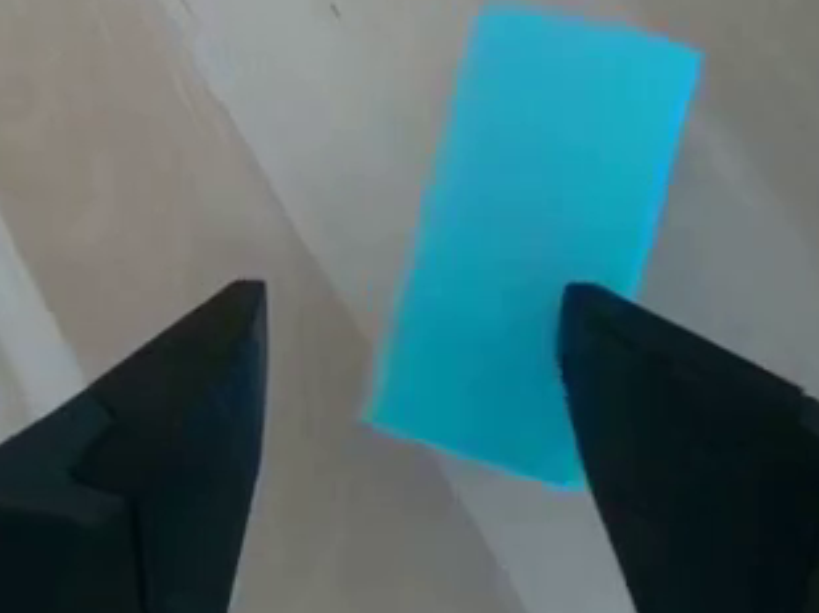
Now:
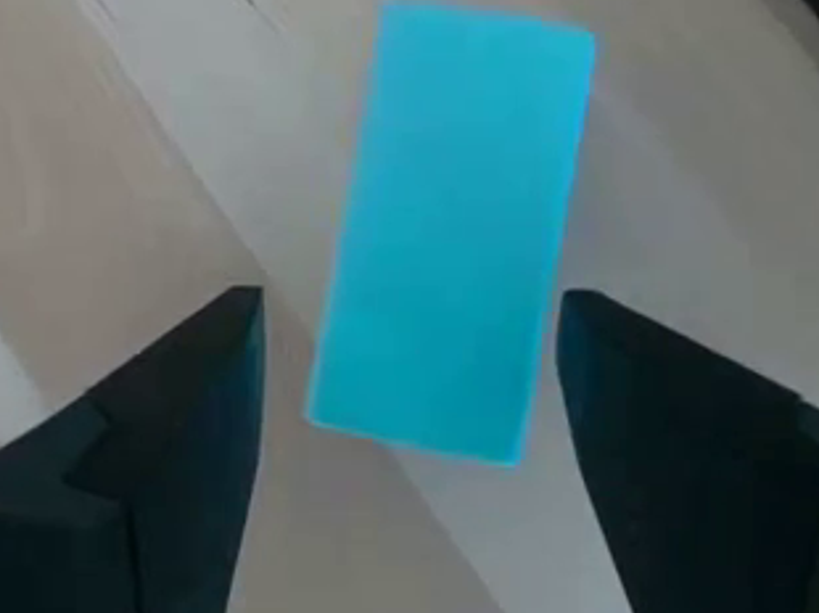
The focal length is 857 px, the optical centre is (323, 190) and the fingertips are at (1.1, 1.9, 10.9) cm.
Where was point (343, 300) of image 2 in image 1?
[408, 306]
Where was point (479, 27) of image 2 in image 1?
[577, 40]
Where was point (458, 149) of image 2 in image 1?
[544, 161]
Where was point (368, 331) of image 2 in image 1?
[430, 337]
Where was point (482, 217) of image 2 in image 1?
[563, 232]
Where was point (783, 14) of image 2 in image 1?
out of view
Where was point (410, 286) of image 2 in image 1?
[484, 296]
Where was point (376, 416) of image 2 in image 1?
[438, 425]
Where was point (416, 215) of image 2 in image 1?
[495, 225]
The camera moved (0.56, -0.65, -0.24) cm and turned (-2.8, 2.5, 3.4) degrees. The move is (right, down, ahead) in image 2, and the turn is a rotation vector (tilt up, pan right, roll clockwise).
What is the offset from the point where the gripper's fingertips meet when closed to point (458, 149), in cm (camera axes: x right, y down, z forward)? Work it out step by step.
Same point in image 1: (544, 161)
Lens distortion: small
Corrected for the turn = (544, 161) rotated by (2.8, -2.5, -3.4) degrees = (502, 108)
Disparity in x = 502 − 458 = 44 px
Pixels from centre = 502 − 323 = 179 px
Depth = (focal length × move right − pixels from centre × move ahead) / disparity = (857 × 0.56 − 179 × (-0.24)) / 44 = (479.92 − (-42.96)) / 44 = 522.88 / 44 = 11.9 cm
Right of the camera = (x − centre x) × depth / focal length = (458 − 323) × 11.9 / 857 = 1.9 cm
Down from the camera = (y − centre y) × depth / focal length = (149 − 190) × 11.9 / 857 = -0.6 cm
Offset = (right, down, depth) − fingertips = (1.9, -0.6, 11.9) − (1.1, 1.9, 10.9) = (0.8, -2.5, 1.0) cm
Is that point where the fingertips would close? no
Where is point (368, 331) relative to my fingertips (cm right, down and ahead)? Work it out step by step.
Same point in image 1: (430, 337)
Lens distortion: small
Corrected for the turn = (430, 337) rotated by (2.8, -2.5, -3.4) degrees = (399, 288)
Disparity in y = 288 − 331 = -43 px
Pixels from centre = 288 − 190 = 98 px
Depth = (focal length × move down − pixels from centre × move ahead) / disparity = (857 × (-0.65) − 98 × (-0.24)) / (-43) = (-557.05 − (-23.52)) / (-43) = -533.53 / (-43) = 12.4 cm
Right of the camera = (x − centre x) × depth / focal length = (368 − 323) × 12.4 / 857 = 0.7 cm
Down from the camera = (y − centre y) × depth / focal length = (331 − 190) × 12.4 / 857 = 2.0 cm
Offset = (right, down, depth) − fingertips = (0.7, 2.0, 12.4) − (1.1, 1.9, 10.9) = (-0.4, 0.1, 1.5) cm
Is that point where the fingertips would close? maybe
